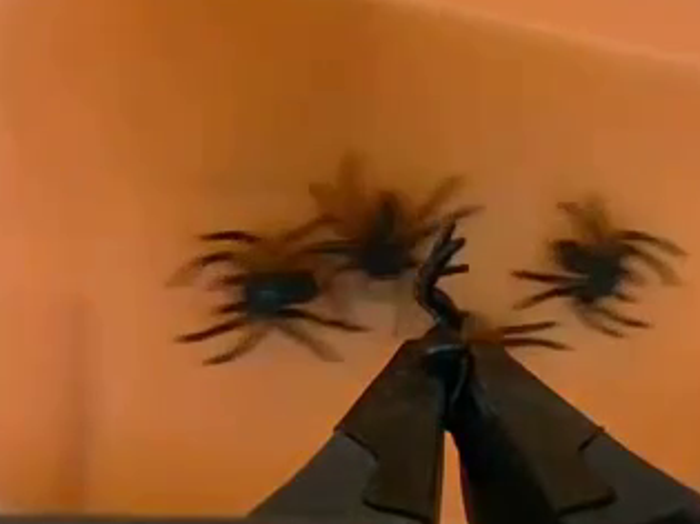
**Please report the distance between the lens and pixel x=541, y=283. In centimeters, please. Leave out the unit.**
14.6

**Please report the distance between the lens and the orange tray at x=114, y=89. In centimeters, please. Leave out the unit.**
11.7

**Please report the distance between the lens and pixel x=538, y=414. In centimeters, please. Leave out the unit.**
7.8

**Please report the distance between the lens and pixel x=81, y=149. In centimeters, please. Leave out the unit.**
12.0

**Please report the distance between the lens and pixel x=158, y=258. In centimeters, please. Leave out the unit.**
12.9

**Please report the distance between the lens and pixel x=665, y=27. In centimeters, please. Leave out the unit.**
13.1

